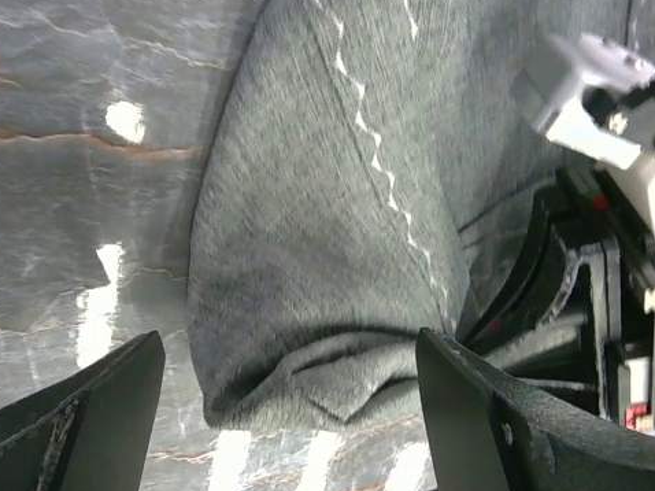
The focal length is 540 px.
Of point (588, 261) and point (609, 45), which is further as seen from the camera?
point (588, 261)

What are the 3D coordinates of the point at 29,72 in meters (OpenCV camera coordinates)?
(-0.074, -0.043, 0.131)

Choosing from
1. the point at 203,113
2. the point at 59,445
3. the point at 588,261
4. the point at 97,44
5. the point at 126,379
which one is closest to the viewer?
the point at 59,445

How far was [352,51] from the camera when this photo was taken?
177mm

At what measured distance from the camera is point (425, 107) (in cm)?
21.4

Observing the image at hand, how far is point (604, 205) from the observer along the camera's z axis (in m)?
0.206

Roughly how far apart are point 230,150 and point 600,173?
0.145 m

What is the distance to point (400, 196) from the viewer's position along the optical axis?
0.209m

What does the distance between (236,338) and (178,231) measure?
0.044 meters

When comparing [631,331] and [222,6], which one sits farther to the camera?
[631,331]

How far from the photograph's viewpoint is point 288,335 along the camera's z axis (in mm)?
194

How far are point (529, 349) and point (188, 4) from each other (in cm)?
18.7

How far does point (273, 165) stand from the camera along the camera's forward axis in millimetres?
178

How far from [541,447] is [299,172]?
12.6 cm

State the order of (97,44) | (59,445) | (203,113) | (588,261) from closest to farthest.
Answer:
1. (59,445)
2. (97,44)
3. (203,113)
4. (588,261)

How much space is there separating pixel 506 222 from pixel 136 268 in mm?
184

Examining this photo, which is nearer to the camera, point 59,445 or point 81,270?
point 59,445

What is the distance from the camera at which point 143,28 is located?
0.144 meters

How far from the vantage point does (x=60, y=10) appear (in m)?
0.131

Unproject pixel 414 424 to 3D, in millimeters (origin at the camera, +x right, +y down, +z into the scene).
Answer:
(48, 100, 296)

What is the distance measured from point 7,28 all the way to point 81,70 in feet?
0.061

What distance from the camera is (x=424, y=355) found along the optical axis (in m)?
0.144

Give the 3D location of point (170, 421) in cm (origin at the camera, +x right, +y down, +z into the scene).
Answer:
(-5.9, 6.6, 19.4)
